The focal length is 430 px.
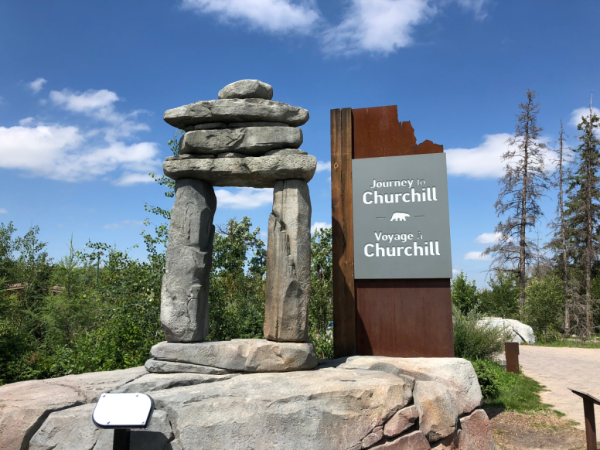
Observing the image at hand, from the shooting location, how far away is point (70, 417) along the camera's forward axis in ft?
12.1

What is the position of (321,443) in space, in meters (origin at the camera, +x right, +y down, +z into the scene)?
(0.19, 1.94, 3.83)

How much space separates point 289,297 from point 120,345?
3645mm

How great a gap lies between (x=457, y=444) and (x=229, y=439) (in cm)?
254

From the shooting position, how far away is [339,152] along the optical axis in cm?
655

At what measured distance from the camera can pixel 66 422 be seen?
3678mm

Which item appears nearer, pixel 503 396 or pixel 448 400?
pixel 448 400

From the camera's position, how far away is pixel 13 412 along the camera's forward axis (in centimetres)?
375

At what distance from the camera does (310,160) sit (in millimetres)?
5062

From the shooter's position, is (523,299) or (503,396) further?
(523,299)

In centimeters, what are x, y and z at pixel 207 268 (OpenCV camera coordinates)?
(-111, 52, 516)

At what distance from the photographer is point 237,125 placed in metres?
5.28

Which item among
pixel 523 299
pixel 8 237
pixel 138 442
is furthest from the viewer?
pixel 523 299

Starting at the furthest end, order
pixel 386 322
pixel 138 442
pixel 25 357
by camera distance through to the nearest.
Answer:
pixel 25 357
pixel 386 322
pixel 138 442

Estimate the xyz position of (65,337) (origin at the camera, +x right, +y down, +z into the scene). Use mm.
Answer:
(-5596, 2684, 10289)

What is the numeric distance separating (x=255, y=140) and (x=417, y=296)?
304 cm

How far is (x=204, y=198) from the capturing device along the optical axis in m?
5.21

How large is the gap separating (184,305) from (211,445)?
1.63 m

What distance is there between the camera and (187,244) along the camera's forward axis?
5008 mm

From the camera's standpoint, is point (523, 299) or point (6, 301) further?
point (523, 299)

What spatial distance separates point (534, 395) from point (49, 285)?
13607mm

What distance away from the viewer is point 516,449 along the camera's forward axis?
5773mm

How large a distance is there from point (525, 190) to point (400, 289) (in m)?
20.1
